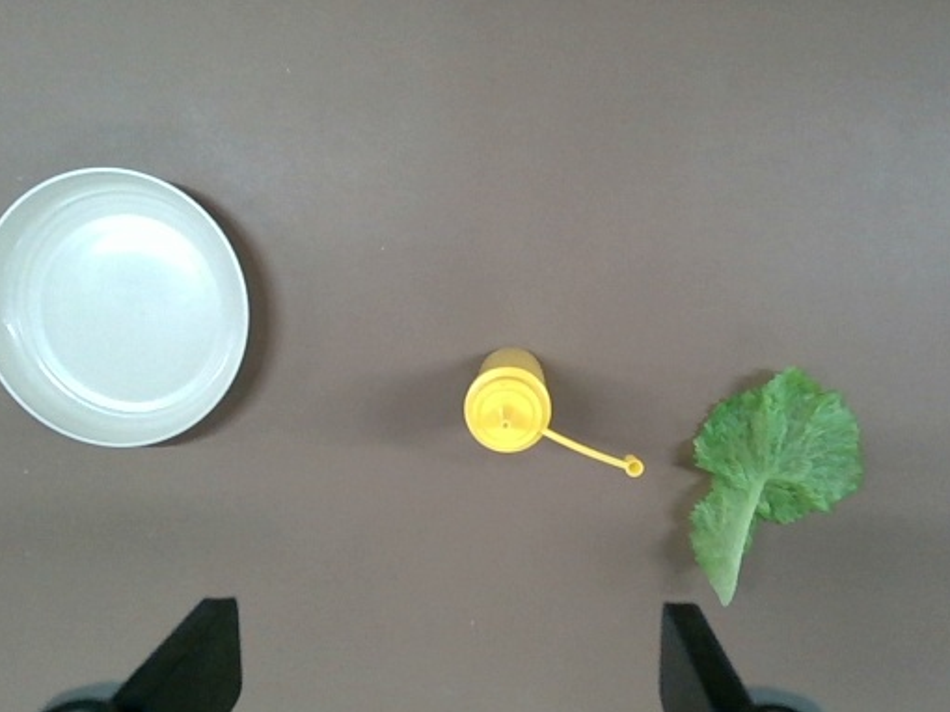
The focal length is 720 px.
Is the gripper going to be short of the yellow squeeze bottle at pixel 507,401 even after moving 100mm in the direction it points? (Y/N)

Y.

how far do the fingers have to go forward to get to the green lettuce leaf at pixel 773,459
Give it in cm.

34.1cm along the approach axis.

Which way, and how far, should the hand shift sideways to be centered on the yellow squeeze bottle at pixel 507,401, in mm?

Something like 15mm right.

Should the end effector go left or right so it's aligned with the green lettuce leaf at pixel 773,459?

Pretty sure it's right.

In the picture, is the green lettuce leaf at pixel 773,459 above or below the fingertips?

In the picture, the green lettuce leaf at pixel 773,459 is above the fingertips.

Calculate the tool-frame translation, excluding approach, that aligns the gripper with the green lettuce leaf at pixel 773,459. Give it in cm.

You'd move 20.6cm right and 5.3cm down.

